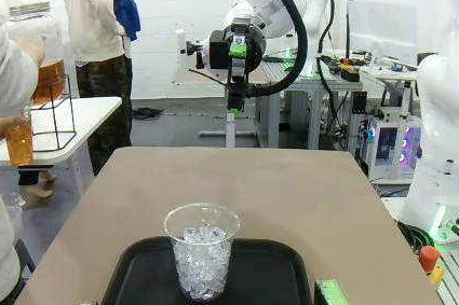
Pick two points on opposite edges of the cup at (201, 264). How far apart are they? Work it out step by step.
Real size ≈ 12.8 cm
Edge pixels: (201, 203), (201, 301)
Size in the image = 301 - 203 = 98 px
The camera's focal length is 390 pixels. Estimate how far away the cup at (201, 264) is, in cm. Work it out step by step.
Depth = focal length × real size / size in the image = 390 × 12.8 / 98 = 50.9 cm
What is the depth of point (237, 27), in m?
0.549
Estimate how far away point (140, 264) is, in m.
0.561
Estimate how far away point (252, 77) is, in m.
2.382
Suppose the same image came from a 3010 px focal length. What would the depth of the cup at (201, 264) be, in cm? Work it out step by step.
Depth = focal length × real size / size in the image = 3010 × 12.8 / 98 = 393.1 cm
